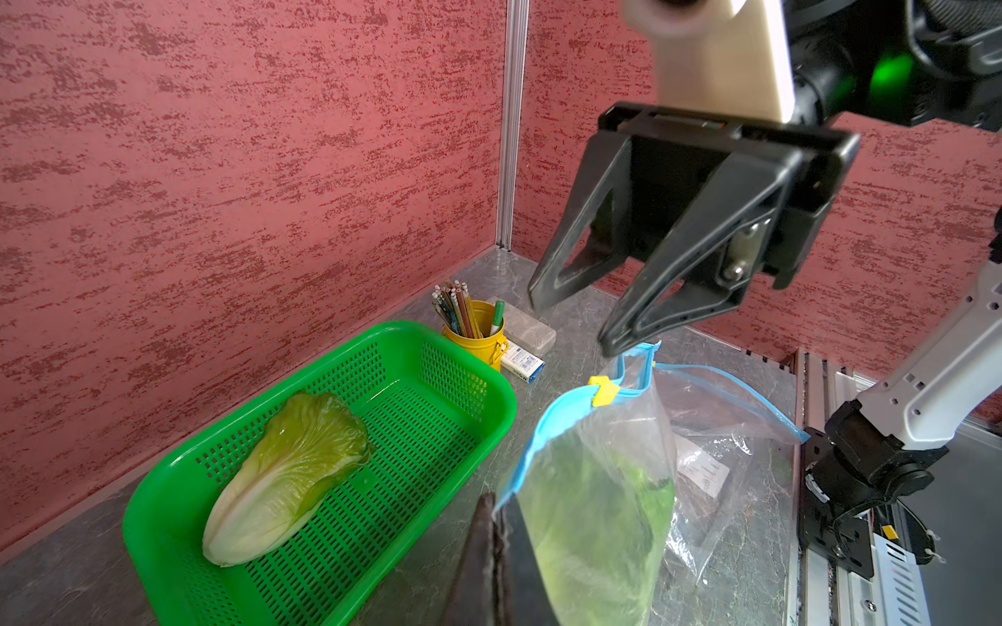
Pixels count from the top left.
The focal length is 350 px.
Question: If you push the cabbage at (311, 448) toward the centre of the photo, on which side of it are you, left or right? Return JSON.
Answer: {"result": "left"}

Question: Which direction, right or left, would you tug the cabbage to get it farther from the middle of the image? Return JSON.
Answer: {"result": "left"}

